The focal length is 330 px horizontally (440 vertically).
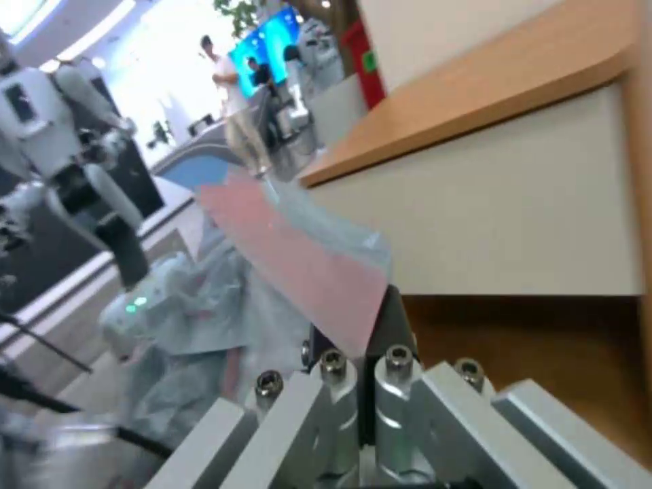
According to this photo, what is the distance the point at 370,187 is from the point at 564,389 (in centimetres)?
38.1

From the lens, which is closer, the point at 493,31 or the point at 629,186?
the point at 629,186

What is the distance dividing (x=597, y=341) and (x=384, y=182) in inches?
16.37

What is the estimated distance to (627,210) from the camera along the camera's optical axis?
29.1 cm

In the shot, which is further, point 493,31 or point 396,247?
point 493,31

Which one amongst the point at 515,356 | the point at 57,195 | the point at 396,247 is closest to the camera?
the point at 396,247

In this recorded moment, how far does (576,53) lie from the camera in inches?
11.75

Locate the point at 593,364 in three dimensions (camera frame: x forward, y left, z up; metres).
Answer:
(0.505, -0.416, -0.139)

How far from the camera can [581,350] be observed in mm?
531

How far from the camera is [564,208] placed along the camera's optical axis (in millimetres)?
318

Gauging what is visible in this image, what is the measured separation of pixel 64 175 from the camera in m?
1.725

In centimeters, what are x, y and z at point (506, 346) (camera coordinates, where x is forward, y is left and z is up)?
(60.1, -33.2, -14.0)

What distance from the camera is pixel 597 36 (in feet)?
1.021

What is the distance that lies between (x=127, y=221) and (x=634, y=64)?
2.259m

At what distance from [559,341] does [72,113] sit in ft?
7.304

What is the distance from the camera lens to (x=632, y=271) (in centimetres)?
30.8

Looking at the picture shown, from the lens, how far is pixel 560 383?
50.8 cm

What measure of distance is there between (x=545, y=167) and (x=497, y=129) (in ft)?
0.169

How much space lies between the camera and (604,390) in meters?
0.471

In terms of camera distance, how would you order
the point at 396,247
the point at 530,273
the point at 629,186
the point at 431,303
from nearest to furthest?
1. the point at 629,186
2. the point at 530,273
3. the point at 396,247
4. the point at 431,303

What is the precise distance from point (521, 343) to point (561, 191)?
1.155 feet

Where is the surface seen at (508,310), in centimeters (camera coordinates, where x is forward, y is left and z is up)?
(66.0, -36.8, -9.8)

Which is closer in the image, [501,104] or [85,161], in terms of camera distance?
[501,104]
